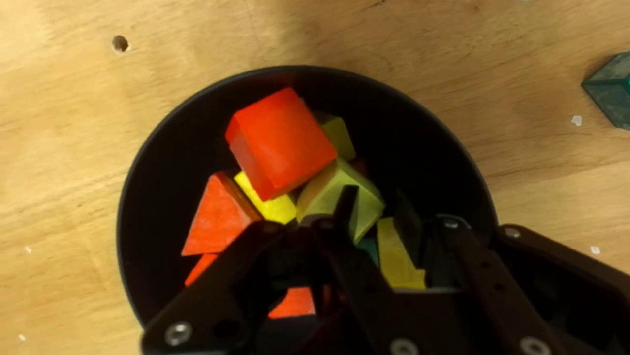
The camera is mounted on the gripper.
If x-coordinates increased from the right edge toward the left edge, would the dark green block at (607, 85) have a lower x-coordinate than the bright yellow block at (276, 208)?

yes

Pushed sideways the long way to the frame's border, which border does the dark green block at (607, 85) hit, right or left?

left

